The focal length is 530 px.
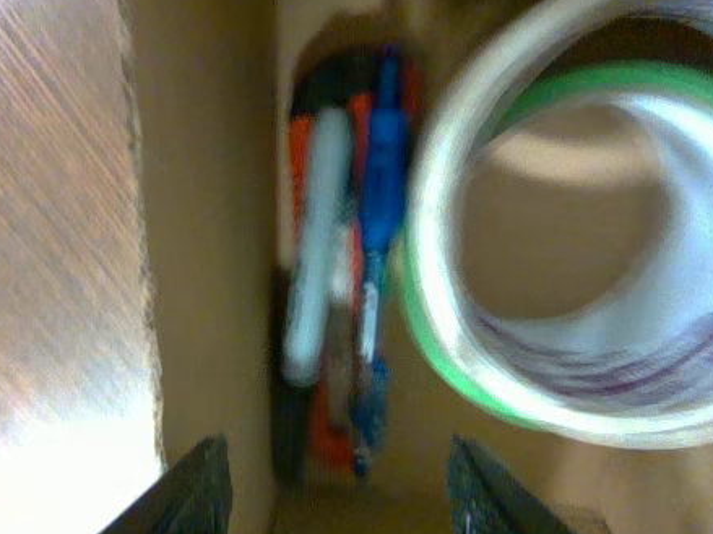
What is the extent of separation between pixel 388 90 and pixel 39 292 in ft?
0.49

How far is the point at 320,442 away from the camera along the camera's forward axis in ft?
0.67

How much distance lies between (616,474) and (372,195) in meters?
0.15

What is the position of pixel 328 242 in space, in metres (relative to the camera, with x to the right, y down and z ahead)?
(-0.009, -0.008, 0.166)

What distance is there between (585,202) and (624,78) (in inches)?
1.98

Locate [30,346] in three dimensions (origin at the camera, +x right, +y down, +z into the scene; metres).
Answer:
(-0.129, 0.031, 0.203)

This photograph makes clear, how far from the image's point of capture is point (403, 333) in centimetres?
18.8

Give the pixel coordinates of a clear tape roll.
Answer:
(606, 387)

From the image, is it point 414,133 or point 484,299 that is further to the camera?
point 484,299

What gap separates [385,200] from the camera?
161 mm

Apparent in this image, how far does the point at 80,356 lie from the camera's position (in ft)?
0.67

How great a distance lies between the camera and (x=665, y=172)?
0.17 meters

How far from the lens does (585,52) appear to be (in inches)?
5.98

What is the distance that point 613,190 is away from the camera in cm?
16.9

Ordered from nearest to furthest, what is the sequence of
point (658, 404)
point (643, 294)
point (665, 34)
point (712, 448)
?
point (658, 404), point (665, 34), point (643, 294), point (712, 448)

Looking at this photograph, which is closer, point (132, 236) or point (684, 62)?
point (684, 62)

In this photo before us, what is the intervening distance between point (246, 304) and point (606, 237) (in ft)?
0.39

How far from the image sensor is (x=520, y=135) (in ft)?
0.54
